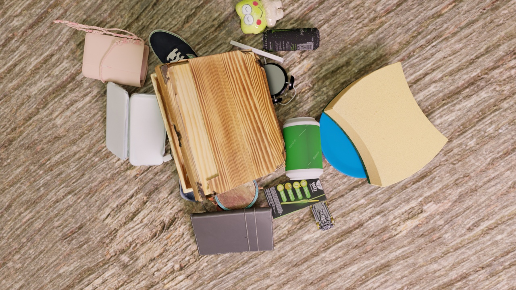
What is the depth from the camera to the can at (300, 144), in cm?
87.1
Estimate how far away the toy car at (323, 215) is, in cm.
98.3
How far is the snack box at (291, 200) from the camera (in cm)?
97.2
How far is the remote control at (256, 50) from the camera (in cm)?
92.2
